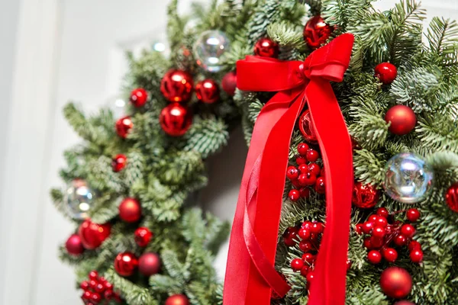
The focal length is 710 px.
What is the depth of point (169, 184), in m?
1.093
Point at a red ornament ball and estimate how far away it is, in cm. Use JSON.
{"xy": [317, 32], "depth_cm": 90.5}
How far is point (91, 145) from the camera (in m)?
1.178
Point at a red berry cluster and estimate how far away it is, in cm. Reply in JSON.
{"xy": [389, 236], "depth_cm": 80.5}
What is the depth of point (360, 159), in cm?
82.8
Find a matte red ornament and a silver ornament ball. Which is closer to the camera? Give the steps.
Matte red ornament: at (177, 85), depth ≈ 107.7 cm
Silver ornament ball: at (408, 178), depth ≈ 77.6 cm
Compare the depths: 77.6 < 107.7
Closer to the camera: silver ornament ball
